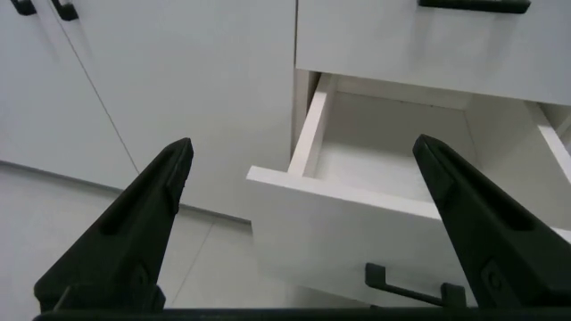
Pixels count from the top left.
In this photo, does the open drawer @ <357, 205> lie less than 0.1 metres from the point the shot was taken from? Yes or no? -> No.
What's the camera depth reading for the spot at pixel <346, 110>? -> Roughly 0.612 metres.
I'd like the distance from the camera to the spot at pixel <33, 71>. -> Roughly 0.544 metres.
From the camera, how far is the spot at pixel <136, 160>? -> Roughly 0.647 metres.
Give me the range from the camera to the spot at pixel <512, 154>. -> Roughly 0.430 metres.
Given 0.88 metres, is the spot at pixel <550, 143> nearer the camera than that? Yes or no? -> Yes.
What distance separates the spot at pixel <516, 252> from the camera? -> Roughly 0.074 metres.
